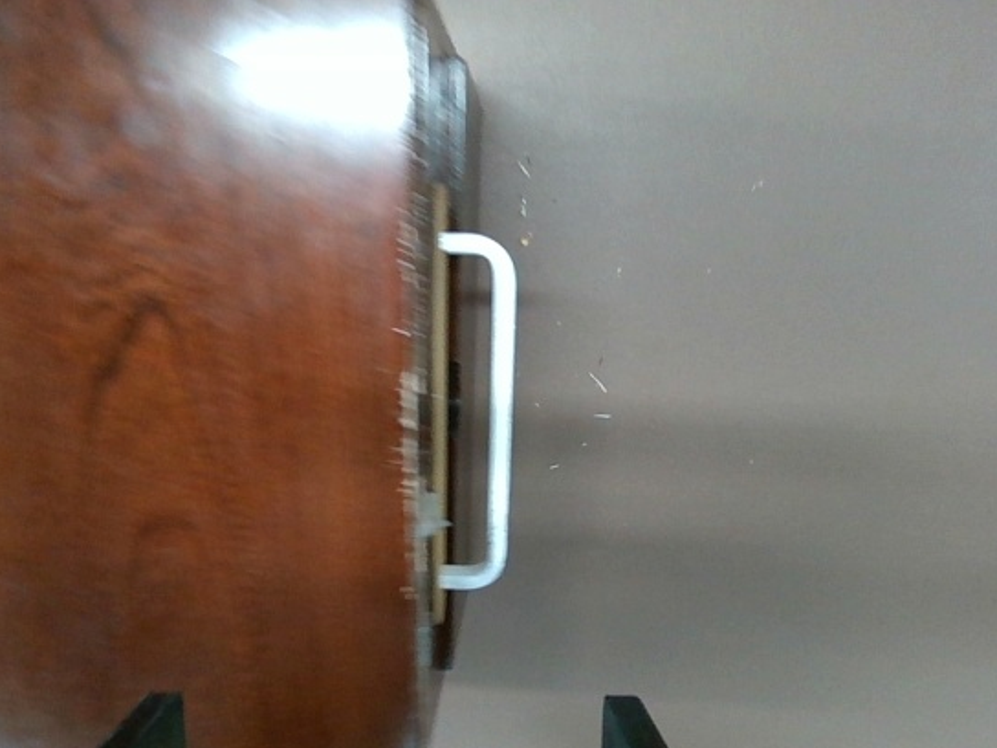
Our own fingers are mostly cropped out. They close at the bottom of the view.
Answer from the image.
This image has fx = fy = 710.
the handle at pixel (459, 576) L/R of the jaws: right
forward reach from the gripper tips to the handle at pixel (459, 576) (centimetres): 17.9
